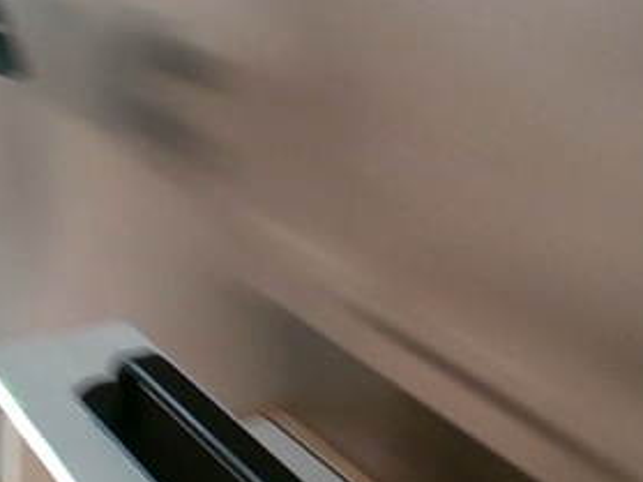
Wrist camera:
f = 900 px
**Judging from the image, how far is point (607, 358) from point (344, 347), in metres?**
roughly 0.164 metres

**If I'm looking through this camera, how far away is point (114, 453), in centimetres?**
roughly 35.0 centimetres

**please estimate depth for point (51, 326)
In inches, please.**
roughly 31.5 inches

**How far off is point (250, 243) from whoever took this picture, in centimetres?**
roughly 54.1 centimetres

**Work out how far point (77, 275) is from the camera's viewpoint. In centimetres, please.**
roughly 73.8 centimetres

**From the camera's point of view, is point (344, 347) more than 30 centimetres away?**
yes

